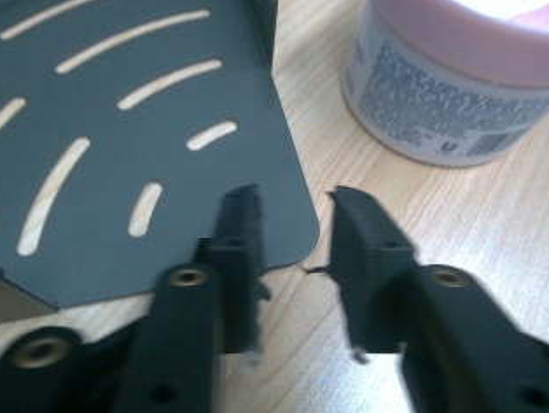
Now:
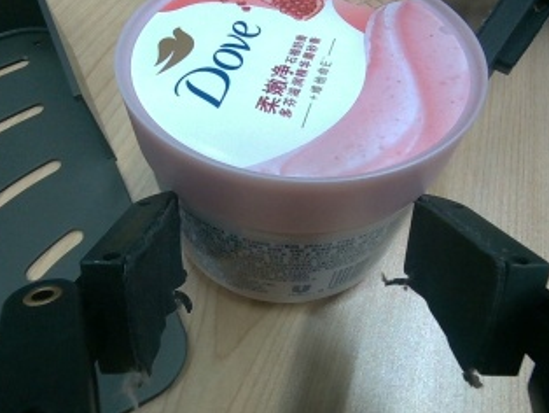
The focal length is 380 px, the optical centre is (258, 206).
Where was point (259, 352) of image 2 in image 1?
hidden
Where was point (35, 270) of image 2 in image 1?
[195, 143]
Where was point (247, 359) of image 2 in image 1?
hidden
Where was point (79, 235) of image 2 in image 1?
[234, 125]
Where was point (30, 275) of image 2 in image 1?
[190, 146]
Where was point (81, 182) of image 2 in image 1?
[239, 83]
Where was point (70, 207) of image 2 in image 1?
[228, 101]
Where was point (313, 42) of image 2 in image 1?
out of view
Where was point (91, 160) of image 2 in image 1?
[250, 66]
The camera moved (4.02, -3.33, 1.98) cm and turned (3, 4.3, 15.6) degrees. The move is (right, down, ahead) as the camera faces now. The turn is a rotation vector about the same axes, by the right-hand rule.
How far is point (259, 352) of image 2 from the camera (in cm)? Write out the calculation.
Match in image 1: hidden, so can't triangulate
Estimated depth ≈ 13.0 cm
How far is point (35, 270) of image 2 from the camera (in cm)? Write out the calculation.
Match in image 1: (195, 143)
Lens distortion: small
Without the rotation = (195, 143) rotated by (-3, -4.3, -15.6) degrees = (154, 185)
Disparity in x = 154 - 35 = 119 px
Pixels from centre = 154 - 258 = -104 px
Depth = (focal length * move right - pixels from centre * move ahead) / disparity = (380 * 4.02 - (-104) * 1.98) / 119 = (1527.6 - (-205.92)) / 119 = 1733.52 / 119 = 14.6 cm
